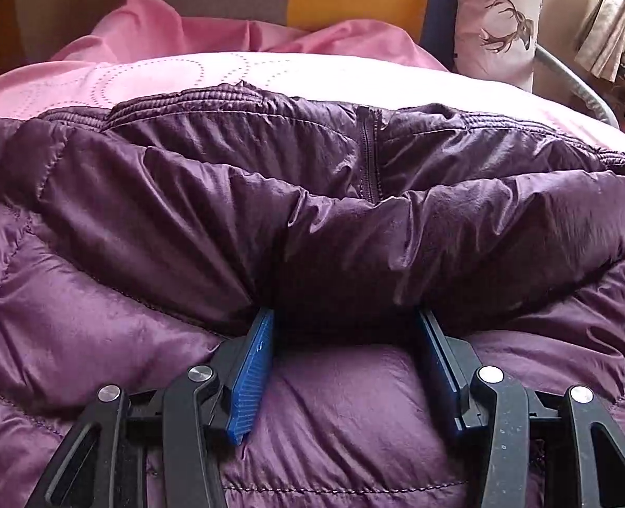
Q1. Of point (216, 224) and the pillow at (497, 10), which has the smaller depth?
A1. point (216, 224)

Q2. From this vantage point, how far off is point (358, 4)? Say it as you would aloud.
A2. sixty-six centimetres

Q3. Point (605, 290) is how far from the camera? Say it as you would aloud.
A3. ten centimetres

Q4. Depth reading at point (82, 225)? Say it as you would aloud.
A4. eleven centimetres

Q5. Let me know the depth of point (516, 223). Say it as you would aloud.
A5. eleven centimetres

Q6. distance from camera to point (392, 281)? Say it as you would aloud.
A6. eleven centimetres

Q7. Based on this photo, what's the distance between point (605, 290) and the pillow at (497, 10)? Say it as you would aloud.
A7. eighty-eight centimetres

Q8. How far from the camera would you say point (280, 370) is? Say it as you would aloud.
A8. eleven centimetres

